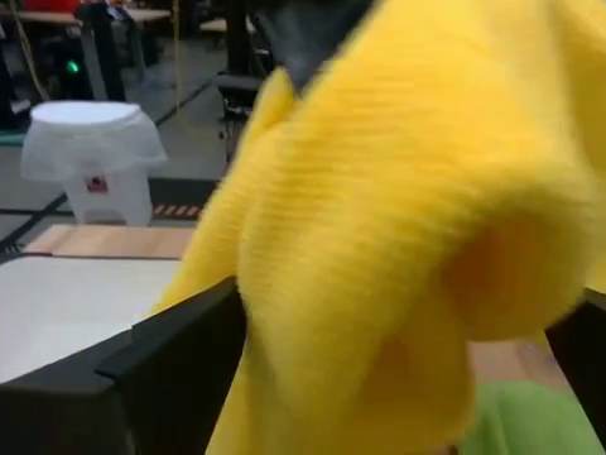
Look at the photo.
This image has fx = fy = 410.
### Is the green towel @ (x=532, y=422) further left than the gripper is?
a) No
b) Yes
a

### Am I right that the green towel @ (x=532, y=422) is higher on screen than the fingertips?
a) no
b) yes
a

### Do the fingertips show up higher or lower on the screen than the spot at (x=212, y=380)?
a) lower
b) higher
b

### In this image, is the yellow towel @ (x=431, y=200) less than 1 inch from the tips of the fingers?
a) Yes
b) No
b

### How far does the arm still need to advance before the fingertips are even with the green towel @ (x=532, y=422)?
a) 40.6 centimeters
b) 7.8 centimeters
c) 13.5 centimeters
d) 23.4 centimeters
c

